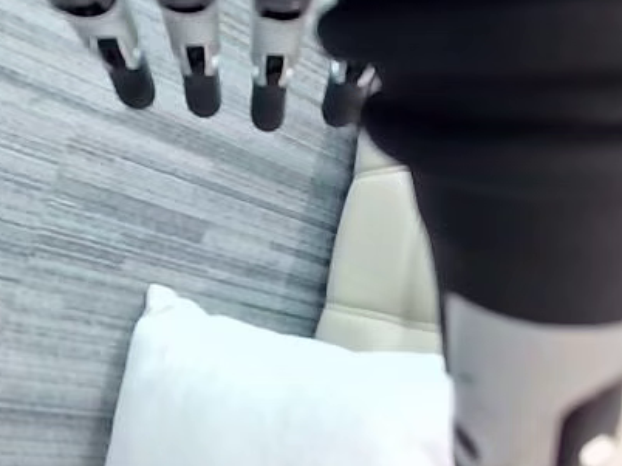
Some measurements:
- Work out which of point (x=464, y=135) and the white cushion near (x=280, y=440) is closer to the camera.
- Point (x=464, y=135) is closer to the camera.
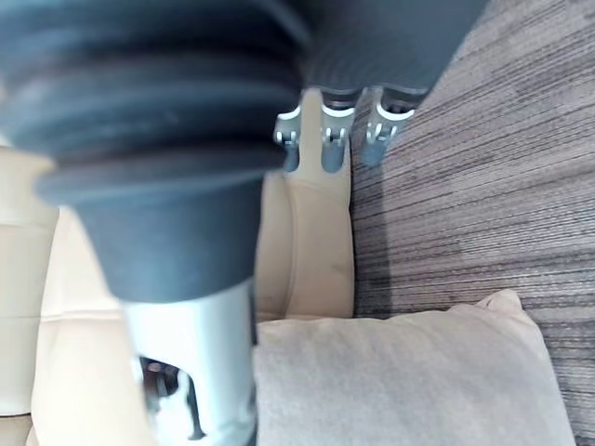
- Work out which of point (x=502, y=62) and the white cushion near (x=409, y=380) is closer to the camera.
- The white cushion near (x=409, y=380) is closer to the camera.
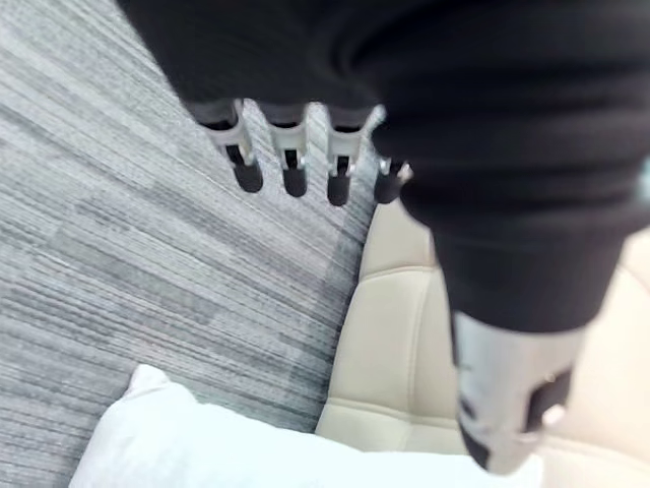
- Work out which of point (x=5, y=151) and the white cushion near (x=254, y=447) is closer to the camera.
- The white cushion near (x=254, y=447) is closer to the camera.
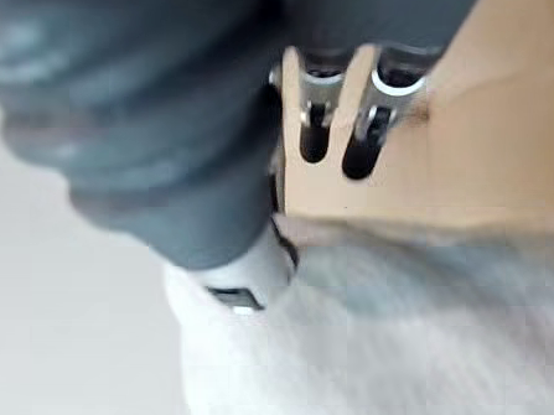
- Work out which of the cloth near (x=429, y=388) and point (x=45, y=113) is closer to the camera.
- Point (x=45, y=113) is closer to the camera.
